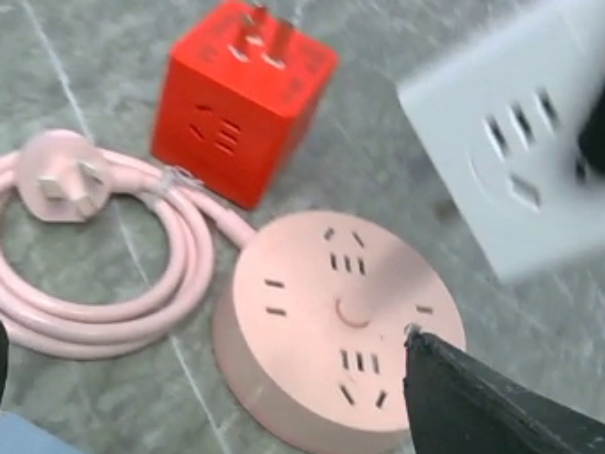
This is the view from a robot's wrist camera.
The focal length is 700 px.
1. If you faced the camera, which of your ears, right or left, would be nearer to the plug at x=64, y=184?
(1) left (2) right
2
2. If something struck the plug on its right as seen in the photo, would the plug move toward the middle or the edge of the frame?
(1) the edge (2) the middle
1
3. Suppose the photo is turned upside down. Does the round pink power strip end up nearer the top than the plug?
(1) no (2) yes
2
